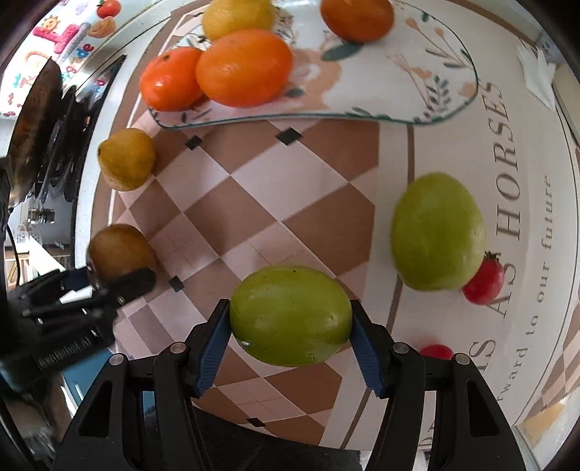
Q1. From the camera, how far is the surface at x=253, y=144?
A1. 148 mm

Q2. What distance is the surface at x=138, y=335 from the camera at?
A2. 190 mm

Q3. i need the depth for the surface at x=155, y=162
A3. 174 mm

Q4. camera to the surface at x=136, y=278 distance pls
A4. 126 mm

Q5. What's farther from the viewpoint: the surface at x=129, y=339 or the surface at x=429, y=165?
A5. The surface at x=129, y=339

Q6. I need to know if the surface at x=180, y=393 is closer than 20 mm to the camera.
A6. No

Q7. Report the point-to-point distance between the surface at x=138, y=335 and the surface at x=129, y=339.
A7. 26 mm

